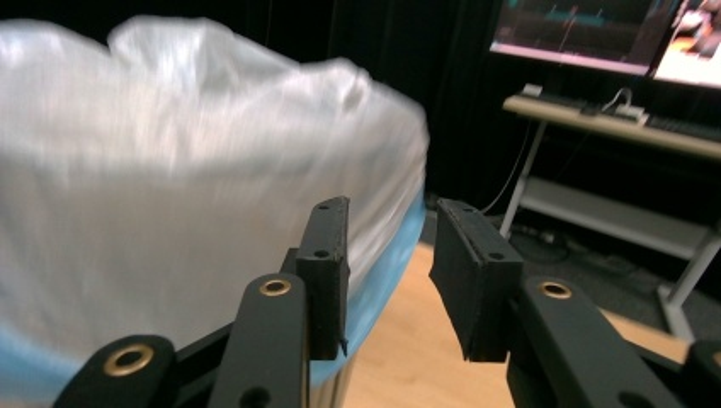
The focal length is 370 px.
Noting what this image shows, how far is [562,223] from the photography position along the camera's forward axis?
1919 millimetres

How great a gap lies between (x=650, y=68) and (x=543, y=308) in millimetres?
1776

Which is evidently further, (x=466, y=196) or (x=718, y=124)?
(x=466, y=196)

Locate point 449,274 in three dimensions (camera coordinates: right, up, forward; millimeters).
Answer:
(22, -18, 92)

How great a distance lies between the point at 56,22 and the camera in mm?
1026

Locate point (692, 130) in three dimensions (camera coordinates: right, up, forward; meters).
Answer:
(1.125, 0.249, 1.238)

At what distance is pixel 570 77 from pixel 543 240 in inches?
32.90

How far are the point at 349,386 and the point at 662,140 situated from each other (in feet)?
4.264

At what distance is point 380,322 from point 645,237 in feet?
5.423

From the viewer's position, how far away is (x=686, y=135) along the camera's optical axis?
1.186 metres

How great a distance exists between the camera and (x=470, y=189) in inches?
83.12

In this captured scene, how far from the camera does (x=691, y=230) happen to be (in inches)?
58.91

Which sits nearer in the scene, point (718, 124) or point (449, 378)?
point (449, 378)

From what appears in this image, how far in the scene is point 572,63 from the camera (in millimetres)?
1491

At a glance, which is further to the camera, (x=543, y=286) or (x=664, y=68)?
(x=664, y=68)

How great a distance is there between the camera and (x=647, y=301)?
1606 millimetres

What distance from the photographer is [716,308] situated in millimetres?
1610

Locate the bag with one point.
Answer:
(170, 170)
